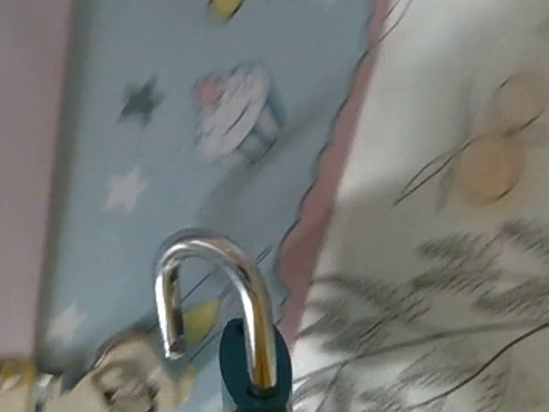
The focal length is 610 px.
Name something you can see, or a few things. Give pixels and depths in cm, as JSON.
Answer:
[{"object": "box", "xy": [206, 68], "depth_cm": 9.3}, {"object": "padlock", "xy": [255, 375], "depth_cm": 9.4}]

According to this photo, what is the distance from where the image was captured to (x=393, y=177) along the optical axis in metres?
0.112

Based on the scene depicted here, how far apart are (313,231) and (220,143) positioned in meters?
0.033

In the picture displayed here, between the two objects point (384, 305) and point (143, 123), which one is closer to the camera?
point (143, 123)

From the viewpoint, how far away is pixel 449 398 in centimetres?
10.3

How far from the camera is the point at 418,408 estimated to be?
0.355 ft

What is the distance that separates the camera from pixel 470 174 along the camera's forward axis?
9.9cm

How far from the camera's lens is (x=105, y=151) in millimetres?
87

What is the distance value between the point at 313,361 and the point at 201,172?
5.3cm

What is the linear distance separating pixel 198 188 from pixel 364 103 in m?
0.038

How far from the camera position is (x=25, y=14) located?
7.3cm

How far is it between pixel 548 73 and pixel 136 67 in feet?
0.196

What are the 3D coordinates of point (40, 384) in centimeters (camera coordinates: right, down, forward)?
(-3.7, 2.8, 9.4)

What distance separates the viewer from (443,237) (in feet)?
0.340

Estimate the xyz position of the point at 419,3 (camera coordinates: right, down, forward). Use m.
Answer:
(0.025, -0.035, 0.107)

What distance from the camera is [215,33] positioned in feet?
0.302

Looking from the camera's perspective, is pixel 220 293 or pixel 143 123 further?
pixel 220 293
